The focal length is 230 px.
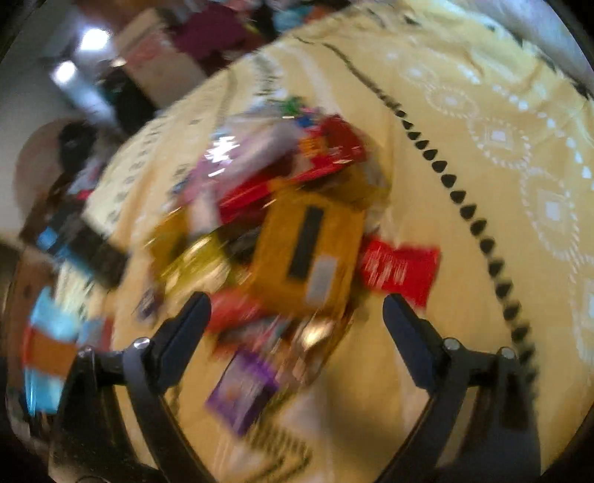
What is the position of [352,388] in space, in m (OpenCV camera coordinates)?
(0.040, 0.104, 0.127)

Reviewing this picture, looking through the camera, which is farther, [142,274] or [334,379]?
[142,274]

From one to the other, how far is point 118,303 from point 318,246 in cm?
36.5

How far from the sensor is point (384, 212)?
18.2 centimetres

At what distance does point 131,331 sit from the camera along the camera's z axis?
249 mm

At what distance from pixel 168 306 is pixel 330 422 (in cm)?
20.7

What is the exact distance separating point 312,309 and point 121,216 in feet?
1.838

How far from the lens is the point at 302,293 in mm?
143

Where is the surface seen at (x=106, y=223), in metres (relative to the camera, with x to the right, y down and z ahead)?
(-0.556, -0.038, 0.510)

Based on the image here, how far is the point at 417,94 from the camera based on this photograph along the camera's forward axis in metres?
0.234

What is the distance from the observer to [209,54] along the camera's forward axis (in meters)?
1.028

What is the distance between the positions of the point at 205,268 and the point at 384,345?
0.523 ft

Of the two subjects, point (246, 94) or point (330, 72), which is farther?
point (246, 94)

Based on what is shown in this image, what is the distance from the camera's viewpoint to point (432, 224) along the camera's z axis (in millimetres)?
159

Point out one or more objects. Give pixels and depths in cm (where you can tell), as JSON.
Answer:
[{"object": "red packet", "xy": [399, 269], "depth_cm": 14.7}, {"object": "orange box", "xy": [308, 249], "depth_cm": 15.0}, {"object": "purple packet", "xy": [241, 386]}]

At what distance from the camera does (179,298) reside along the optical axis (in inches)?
7.36

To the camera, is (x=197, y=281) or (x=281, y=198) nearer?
(x=281, y=198)

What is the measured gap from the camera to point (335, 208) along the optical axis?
159mm
